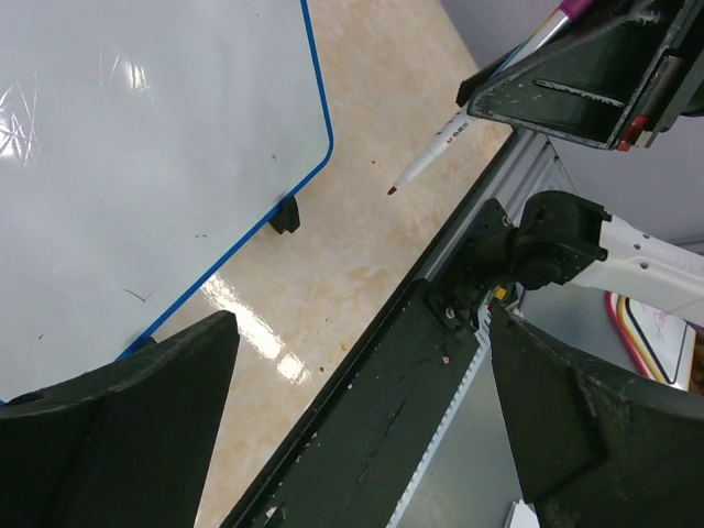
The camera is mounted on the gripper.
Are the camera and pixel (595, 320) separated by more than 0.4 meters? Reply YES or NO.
YES
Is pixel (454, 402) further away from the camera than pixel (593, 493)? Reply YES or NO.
YES
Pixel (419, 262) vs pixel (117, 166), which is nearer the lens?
pixel (117, 166)
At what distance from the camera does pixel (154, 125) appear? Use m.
0.240 meters
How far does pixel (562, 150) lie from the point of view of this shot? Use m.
0.701 meters
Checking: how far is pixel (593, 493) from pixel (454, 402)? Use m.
0.411 meters
